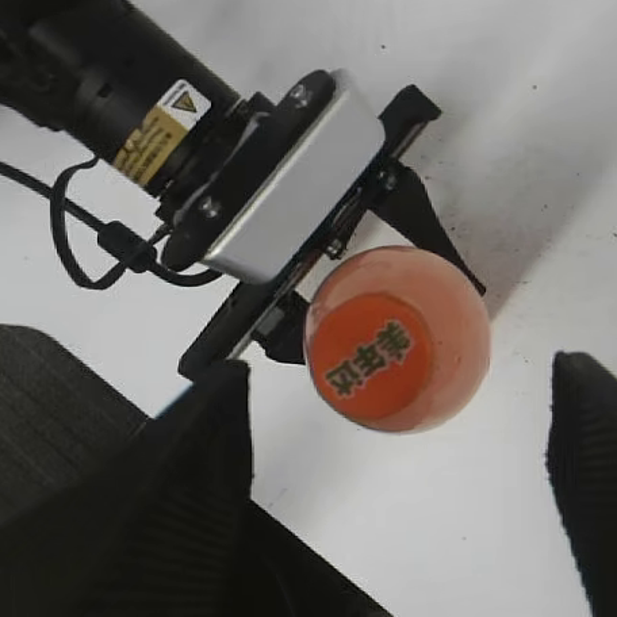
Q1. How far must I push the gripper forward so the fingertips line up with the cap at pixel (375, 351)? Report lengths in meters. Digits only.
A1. 0.032

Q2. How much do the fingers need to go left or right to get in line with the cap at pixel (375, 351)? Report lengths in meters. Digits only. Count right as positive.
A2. -0.006

